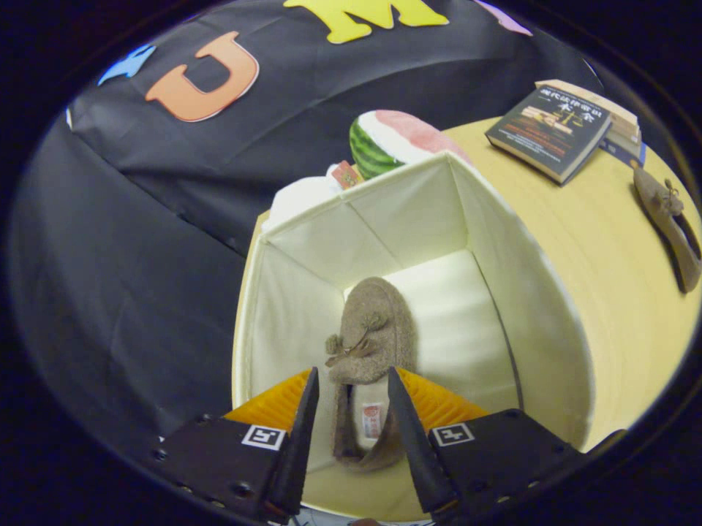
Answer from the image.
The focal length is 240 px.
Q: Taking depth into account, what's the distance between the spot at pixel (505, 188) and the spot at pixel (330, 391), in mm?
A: That's roughly 404 mm.
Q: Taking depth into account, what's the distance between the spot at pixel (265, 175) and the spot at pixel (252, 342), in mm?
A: That's roughly 612 mm.
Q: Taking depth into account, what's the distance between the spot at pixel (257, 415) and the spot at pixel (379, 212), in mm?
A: That's roughly 198 mm.
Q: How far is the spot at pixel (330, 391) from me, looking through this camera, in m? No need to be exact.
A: The spot at pixel (330, 391) sits about 0.20 m away.
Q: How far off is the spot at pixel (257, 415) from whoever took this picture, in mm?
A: Depth: 76 mm.
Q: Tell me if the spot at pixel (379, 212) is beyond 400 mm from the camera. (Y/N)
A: N.
